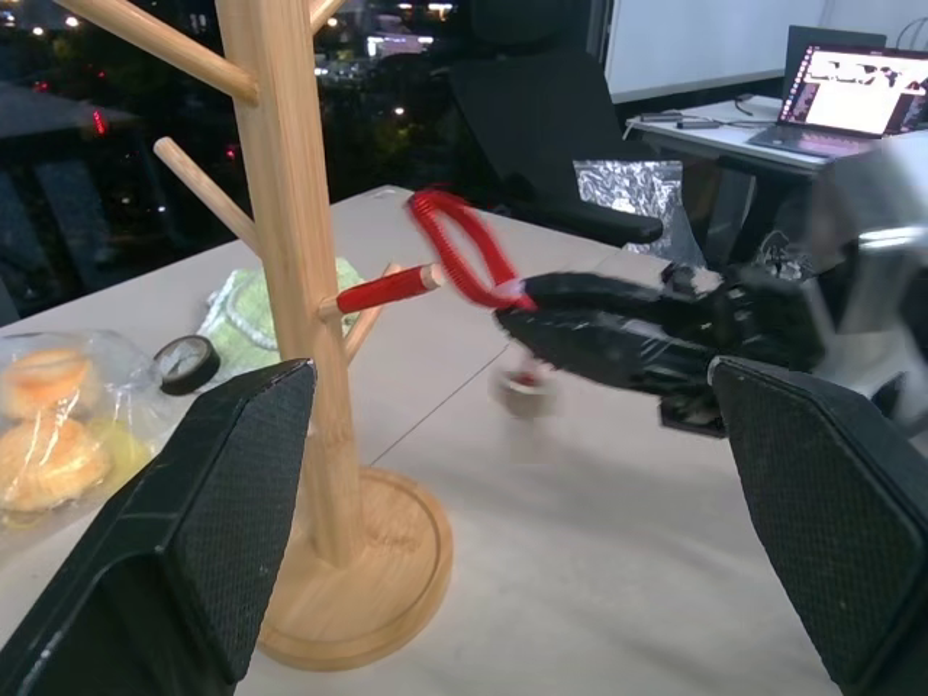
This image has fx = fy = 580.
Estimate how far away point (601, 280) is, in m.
0.219
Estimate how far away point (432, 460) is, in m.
0.409
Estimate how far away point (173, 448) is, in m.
0.069
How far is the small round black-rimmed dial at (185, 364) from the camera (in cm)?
45.8
